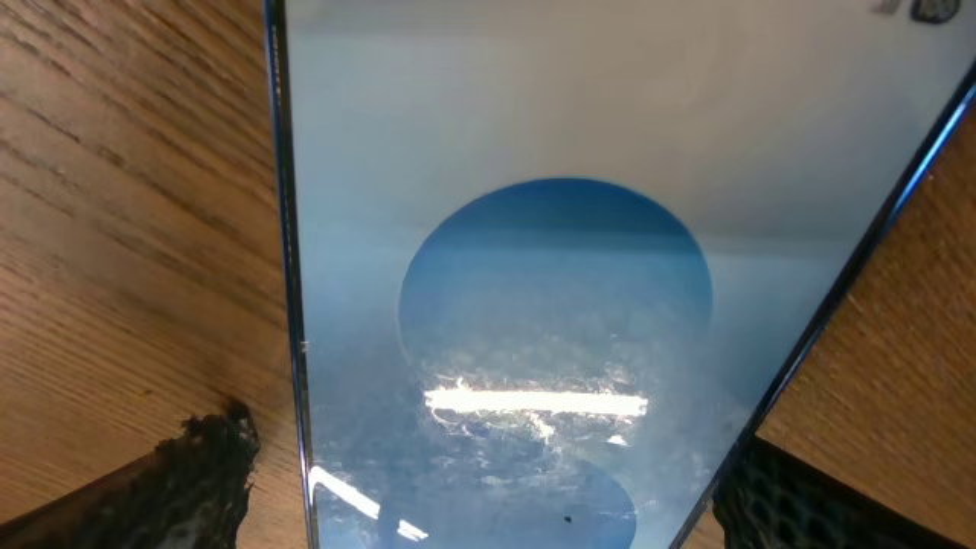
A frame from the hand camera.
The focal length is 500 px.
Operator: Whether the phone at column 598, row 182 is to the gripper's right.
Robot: yes
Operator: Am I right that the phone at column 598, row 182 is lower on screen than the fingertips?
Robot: no
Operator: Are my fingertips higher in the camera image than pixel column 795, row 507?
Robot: yes
